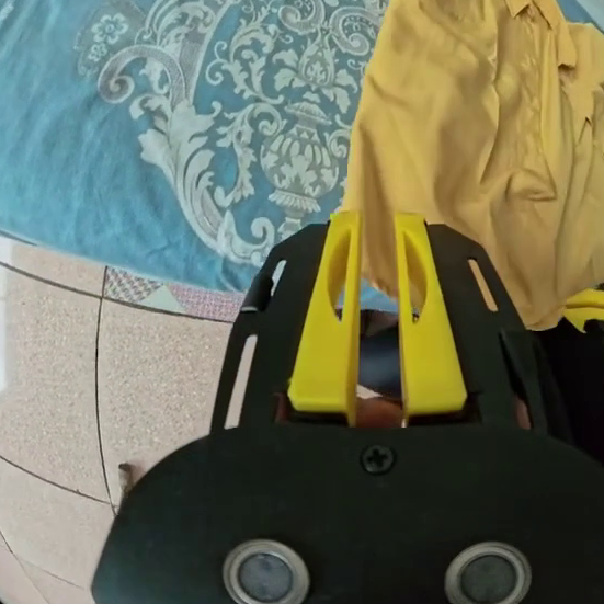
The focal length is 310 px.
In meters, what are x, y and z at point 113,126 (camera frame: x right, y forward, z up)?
(-0.184, 0.230, 0.143)

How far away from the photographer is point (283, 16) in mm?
251

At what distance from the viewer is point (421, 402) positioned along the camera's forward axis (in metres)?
0.07

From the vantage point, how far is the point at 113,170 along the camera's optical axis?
0.23 meters

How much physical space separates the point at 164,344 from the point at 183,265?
2.049 feet

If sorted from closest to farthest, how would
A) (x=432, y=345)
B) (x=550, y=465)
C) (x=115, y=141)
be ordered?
(x=550, y=465) → (x=432, y=345) → (x=115, y=141)

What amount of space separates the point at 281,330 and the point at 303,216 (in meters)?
0.21

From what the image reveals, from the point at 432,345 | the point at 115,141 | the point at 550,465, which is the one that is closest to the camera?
the point at 550,465

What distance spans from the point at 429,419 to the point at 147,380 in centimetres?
90.2

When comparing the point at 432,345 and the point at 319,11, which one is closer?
the point at 432,345

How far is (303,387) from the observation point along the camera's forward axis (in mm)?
72

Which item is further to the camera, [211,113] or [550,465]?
[211,113]

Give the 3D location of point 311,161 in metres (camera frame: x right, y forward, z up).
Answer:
(0.006, 0.273, 0.132)

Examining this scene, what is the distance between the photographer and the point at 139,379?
812mm

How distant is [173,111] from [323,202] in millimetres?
168

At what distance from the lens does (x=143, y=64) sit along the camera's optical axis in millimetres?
229

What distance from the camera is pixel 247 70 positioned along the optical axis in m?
0.25

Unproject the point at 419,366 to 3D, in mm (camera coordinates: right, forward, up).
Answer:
(27, 70, -16)

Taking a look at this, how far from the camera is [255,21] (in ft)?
0.81

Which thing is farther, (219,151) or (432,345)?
(219,151)

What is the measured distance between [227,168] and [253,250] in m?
0.08

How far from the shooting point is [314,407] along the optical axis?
7.0cm

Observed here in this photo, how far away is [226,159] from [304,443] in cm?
25.7
